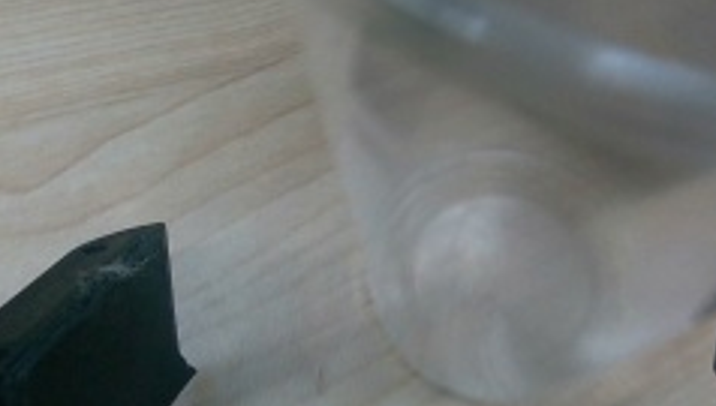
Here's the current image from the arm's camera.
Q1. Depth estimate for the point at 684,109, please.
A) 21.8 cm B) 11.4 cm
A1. B) 11.4 cm

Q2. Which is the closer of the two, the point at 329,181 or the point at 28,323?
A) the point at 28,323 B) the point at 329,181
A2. A) the point at 28,323

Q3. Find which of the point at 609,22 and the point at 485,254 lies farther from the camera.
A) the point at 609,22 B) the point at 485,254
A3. A) the point at 609,22

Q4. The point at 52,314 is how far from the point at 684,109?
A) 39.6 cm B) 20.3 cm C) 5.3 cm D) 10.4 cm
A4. D) 10.4 cm

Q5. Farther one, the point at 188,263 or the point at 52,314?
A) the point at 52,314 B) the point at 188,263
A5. B) the point at 188,263

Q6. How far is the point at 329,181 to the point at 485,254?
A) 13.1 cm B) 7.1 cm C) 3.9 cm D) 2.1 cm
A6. C) 3.9 cm

